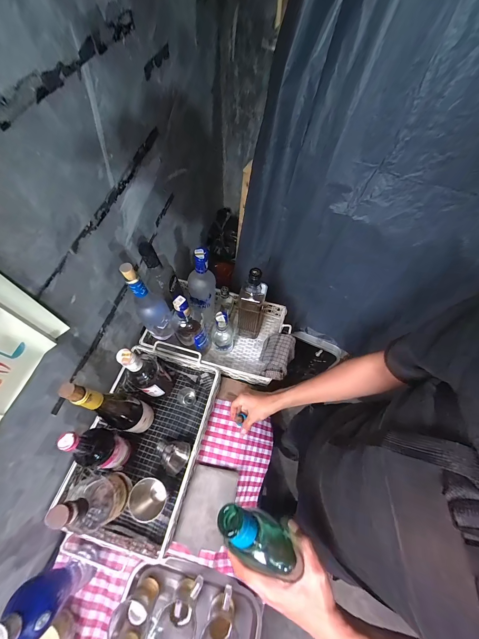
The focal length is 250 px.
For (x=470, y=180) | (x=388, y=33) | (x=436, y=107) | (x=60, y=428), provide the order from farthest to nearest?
(x=60, y=428) → (x=470, y=180) → (x=436, y=107) → (x=388, y=33)

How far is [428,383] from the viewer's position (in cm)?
27.9

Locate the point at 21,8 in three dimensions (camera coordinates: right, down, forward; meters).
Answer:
(-0.241, -0.344, 0.277)

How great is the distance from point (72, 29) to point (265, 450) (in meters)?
0.887

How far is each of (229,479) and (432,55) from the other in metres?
0.877

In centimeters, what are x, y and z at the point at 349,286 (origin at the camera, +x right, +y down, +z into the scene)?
(32.3, -9.7, 73.3)

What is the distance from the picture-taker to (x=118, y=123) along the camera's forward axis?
455 mm

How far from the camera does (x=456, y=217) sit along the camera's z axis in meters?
0.484

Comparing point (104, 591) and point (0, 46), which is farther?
point (104, 591)

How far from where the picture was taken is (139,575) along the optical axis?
56.4 cm

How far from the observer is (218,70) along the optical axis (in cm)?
78.4

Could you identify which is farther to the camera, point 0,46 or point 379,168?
point 379,168

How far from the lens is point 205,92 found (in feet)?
2.514

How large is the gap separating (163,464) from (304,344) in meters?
0.616

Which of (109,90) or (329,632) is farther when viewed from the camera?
(109,90)

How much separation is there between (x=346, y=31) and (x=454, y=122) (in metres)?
0.233

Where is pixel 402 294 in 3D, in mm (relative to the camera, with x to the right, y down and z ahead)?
(429, -67, 658)

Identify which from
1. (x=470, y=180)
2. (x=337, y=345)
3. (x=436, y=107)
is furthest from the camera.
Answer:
(x=337, y=345)

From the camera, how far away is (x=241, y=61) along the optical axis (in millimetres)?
780

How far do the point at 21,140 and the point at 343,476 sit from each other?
1.981ft

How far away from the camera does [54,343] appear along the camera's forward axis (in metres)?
0.425

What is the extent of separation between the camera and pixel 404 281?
630 millimetres

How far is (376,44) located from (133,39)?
40.1 centimetres
